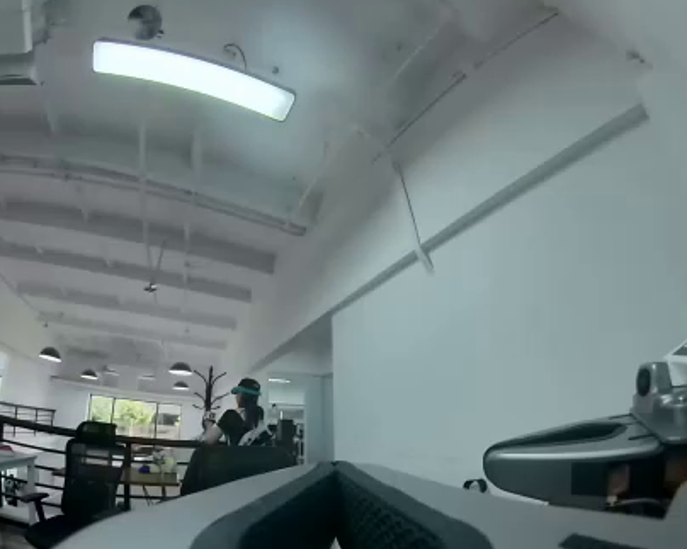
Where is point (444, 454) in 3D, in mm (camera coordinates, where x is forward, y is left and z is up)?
(936, -473, -788)

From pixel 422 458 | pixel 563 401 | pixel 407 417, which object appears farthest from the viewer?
pixel 407 417

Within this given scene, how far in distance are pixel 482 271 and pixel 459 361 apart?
42.9cm

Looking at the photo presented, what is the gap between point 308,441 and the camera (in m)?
4.670

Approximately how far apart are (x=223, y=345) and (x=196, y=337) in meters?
0.718

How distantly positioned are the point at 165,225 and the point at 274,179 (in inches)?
71.85

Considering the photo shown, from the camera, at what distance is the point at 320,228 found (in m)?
2.826

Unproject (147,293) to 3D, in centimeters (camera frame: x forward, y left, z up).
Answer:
(440.6, 390.2, -20.6)

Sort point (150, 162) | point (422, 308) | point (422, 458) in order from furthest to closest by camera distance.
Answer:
point (150, 162)
point (422, 308)
point (422, 458)

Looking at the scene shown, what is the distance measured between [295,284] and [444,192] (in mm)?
2033

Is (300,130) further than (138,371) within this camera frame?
No

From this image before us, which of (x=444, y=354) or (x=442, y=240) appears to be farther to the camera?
(x=442, y=240)

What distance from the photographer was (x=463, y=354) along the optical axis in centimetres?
107.0

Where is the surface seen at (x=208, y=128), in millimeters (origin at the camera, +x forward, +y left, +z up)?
(2124, 1185, 1378)

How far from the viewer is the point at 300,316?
8.593ft

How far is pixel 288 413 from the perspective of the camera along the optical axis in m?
5.052

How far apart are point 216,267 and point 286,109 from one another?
3.258 m

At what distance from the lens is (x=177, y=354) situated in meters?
5.381

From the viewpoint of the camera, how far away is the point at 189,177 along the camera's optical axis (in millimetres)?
2392

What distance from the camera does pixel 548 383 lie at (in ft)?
2.399

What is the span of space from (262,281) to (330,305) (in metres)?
2.712

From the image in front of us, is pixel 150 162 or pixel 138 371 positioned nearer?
pixel 150 162

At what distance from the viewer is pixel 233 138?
7.394 ft
